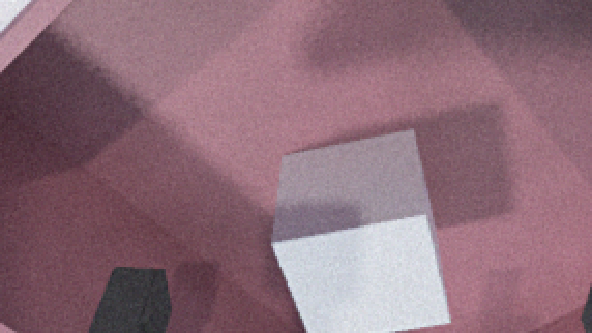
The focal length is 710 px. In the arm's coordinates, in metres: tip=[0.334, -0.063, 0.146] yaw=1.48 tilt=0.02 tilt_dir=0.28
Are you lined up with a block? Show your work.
Block: pixel (359, 238)
Where the gripper would land: (367, 117)
Gap right in the picture ≈ -0.003 m
Gap up in the picture ≈ -0.013 m
Picture right, in the arm's axes = (cos(yaw), sin(yaw)) = (cos(1.48), sin(1.48)) = (0.091, 0.996)
Picture up, in the arm's axes = (-sin(yaw), cos(yaw)) = (-0.996, 0.091)
Move = gap right × picture right + gap up × picture up = -0.003 × (0.091, 0.996) + (-0.013) × (-0.996, 0.091) = (0.013, -0.004) m
New position = tip + move = (0.334, -0.063) + (0.013, -0.004) = (0.347, -0.067) m
Distance to move = √(0.013² + (-0.004)²) = 0.014 m
Lined up (within 0.02 m)? 0.014 < 0.02, so yes
